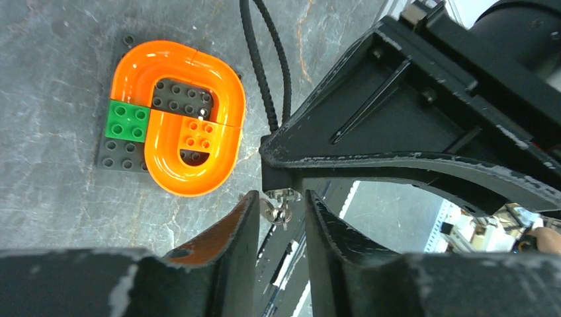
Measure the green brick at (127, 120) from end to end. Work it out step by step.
True span ≈ 3.1 cm
Endpoints: (124, 139), (130, 104)
Span in the image = √((130 − 124)² + (139 − 104)²) = 36 px
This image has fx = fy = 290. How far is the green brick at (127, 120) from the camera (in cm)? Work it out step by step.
Distance from the camera = focal length × true span ÷ span in the image = 290 × 3.1 ÷ 36 = 25.0 cm
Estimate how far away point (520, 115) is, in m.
0.11
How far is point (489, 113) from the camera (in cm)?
10.6
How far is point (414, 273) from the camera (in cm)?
3.2
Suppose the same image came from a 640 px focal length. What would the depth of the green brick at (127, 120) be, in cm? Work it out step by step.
Distance from the camera = focal length × true span ÷ span in the image = 640 × 3.1 ÷ 36 = 55.1 cm
